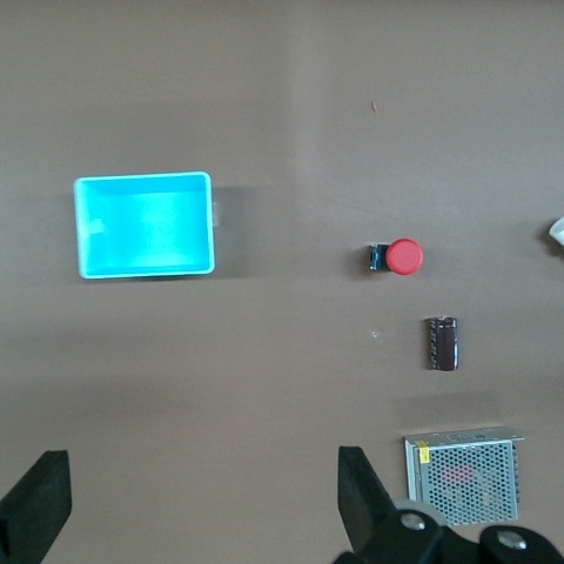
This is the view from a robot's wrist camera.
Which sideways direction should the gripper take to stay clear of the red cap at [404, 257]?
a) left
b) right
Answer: a
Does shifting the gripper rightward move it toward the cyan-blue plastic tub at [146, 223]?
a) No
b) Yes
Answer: a
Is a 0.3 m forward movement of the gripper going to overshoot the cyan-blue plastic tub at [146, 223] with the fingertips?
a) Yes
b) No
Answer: b
